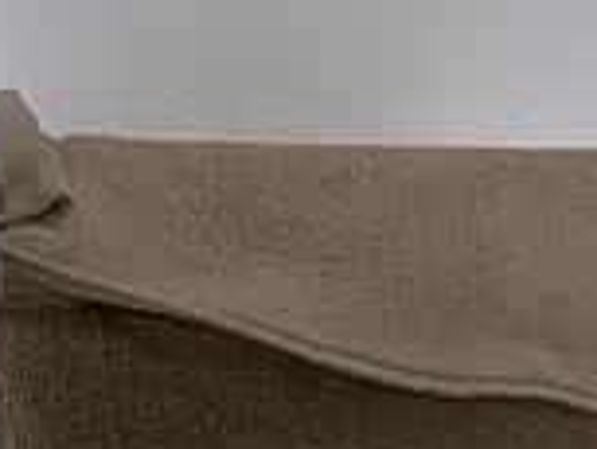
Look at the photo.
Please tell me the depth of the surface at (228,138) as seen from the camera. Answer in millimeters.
300
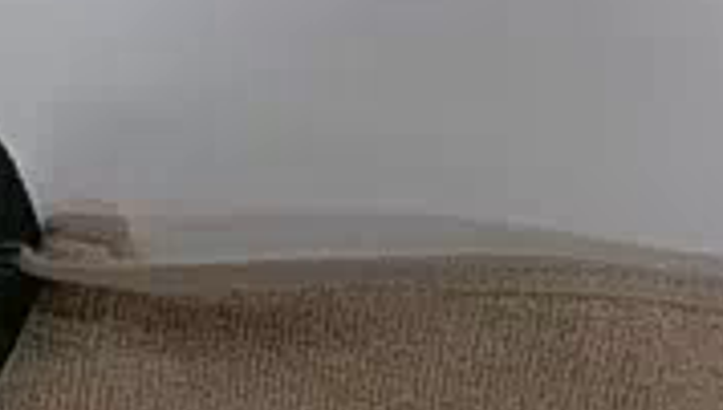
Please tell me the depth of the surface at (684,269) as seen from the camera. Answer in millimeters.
211
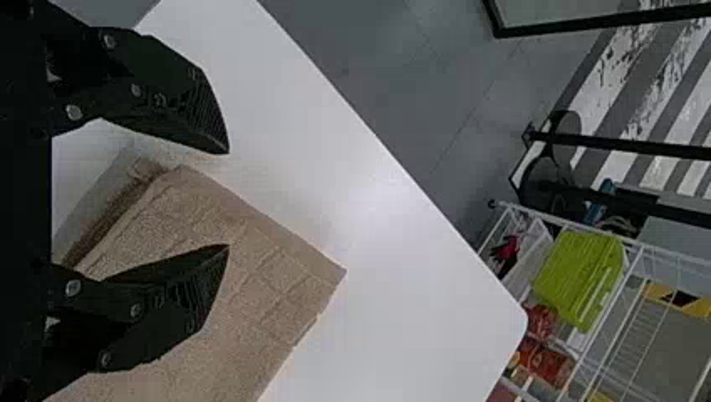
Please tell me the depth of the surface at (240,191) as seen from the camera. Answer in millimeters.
241
